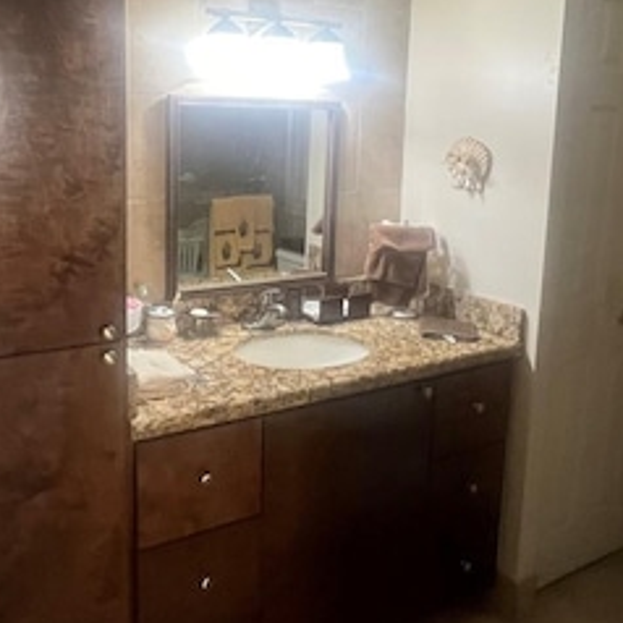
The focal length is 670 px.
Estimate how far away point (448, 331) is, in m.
2.002
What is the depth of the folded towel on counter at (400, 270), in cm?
217.4
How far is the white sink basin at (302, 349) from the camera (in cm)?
194.2
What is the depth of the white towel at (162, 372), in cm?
164.3
